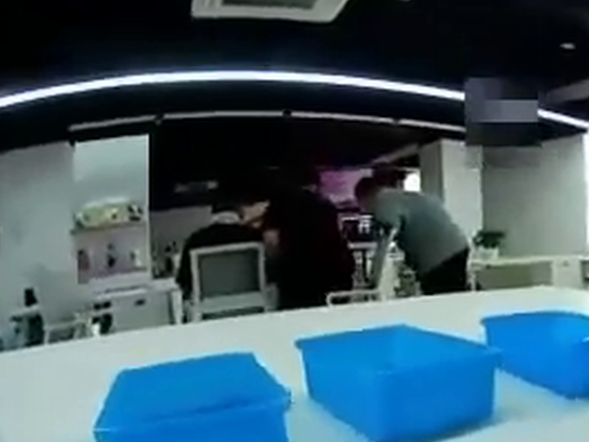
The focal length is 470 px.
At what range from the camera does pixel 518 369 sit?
409 mm

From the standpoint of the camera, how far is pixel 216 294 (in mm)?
2742

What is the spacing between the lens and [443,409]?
304 mm

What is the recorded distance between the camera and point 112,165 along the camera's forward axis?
3.98 metres

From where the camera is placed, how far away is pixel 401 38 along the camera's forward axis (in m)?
3.46

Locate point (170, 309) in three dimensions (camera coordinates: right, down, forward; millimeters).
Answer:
(-857, 549, 3067)

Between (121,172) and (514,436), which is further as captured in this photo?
(121,172)

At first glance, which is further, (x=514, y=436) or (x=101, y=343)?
(x=101, y=343)

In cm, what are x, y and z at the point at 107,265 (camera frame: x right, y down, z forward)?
(-159.9, 28.0, 375.6)

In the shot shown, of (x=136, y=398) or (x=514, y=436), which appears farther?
(x=136, y=398)

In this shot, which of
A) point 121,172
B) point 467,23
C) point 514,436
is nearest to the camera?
point 514,436

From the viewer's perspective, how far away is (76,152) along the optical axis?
12.868ft

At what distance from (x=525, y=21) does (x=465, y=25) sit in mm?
450

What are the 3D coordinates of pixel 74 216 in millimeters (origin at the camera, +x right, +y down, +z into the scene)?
(-1930, -148, 3777)

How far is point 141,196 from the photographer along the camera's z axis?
13.121ft

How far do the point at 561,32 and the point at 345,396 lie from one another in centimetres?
374.5

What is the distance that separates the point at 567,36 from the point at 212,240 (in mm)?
3052

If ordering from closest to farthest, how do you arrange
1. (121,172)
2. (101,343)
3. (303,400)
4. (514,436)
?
(514,436) < (303,400) < (101,343) < (121,172)

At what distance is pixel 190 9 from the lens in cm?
284.0

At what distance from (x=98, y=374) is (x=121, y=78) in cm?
342.0

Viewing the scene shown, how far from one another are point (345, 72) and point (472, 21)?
1.27 metres

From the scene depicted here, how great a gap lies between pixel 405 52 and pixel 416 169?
2.11m

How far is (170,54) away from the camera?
11.207 ft
